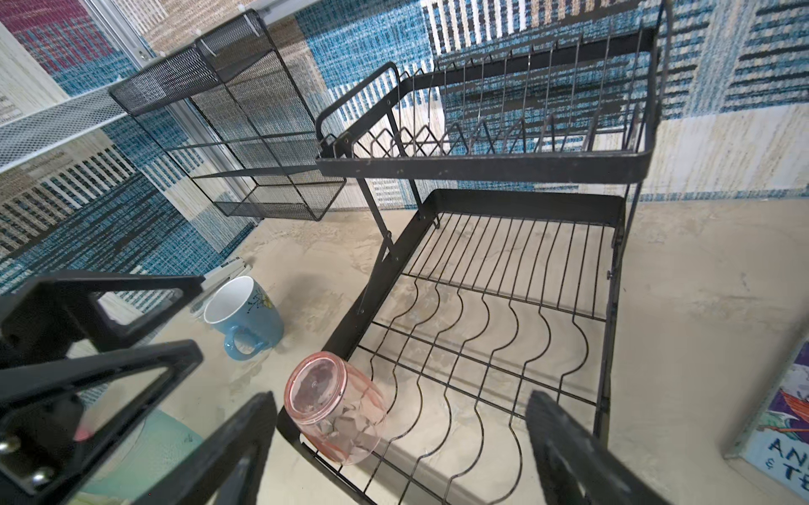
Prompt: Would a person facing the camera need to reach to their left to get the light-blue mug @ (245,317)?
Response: No.

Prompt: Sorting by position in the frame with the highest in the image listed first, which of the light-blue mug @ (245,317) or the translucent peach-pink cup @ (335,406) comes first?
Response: The light-blue mug.

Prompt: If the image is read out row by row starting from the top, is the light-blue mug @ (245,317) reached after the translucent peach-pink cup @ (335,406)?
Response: No.

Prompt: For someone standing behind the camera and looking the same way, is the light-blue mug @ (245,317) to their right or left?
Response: Left.

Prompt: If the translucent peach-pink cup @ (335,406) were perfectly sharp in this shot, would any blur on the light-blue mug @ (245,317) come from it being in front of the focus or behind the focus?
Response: Behind the focus.

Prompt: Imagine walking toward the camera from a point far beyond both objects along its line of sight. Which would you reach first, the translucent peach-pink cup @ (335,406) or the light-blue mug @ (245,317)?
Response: The light-blue mug.

